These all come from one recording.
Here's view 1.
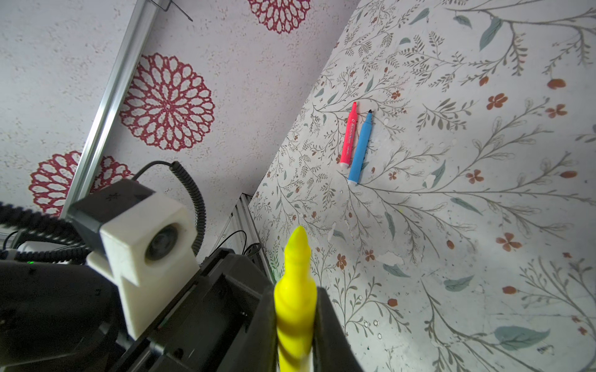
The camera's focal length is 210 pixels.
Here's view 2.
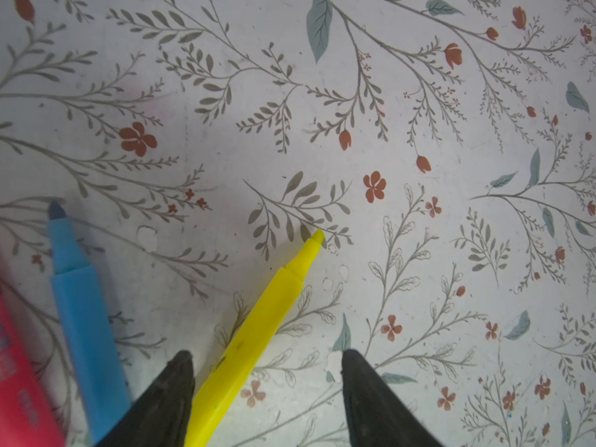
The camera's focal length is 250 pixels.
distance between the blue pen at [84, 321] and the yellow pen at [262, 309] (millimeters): 71
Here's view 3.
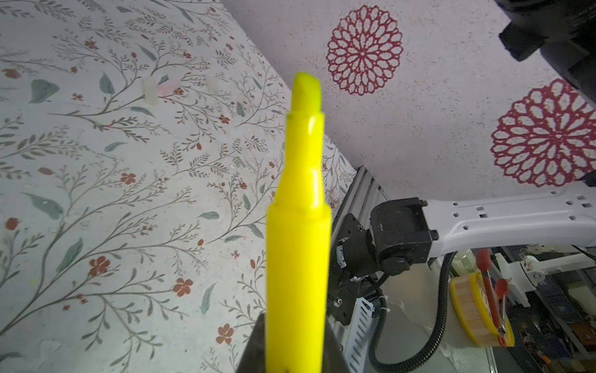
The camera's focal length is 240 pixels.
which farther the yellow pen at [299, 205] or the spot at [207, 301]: spot at [207, 301]
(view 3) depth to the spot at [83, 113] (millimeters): 258
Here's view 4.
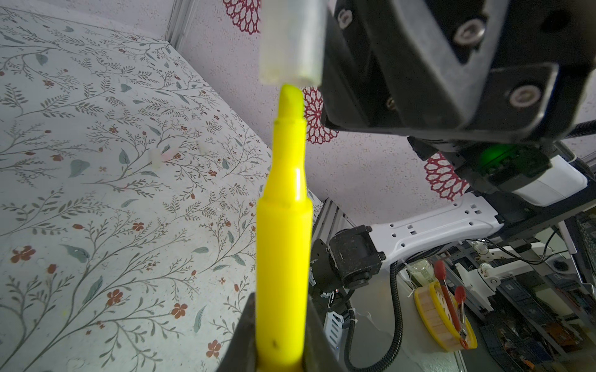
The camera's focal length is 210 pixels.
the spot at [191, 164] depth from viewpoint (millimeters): 412
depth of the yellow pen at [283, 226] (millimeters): 54
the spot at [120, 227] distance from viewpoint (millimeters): 265
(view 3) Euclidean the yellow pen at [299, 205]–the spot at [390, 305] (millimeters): 480
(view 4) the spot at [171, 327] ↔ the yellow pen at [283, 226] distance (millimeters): 284
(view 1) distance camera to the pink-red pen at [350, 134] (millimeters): 357
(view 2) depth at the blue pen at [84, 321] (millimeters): 89
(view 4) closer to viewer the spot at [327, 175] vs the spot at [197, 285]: spot at [197, 285]
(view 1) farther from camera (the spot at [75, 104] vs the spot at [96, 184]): spot at [96, 184]
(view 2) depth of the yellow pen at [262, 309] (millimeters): 118
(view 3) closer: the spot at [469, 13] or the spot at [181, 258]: spot at [181, 258]
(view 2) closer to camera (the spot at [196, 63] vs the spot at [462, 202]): spot at [196, 63]
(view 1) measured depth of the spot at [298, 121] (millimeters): 536
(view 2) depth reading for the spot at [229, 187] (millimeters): 121
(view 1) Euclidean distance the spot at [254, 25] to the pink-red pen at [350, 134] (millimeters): 370
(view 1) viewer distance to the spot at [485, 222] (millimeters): 192
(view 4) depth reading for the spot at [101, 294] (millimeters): 216
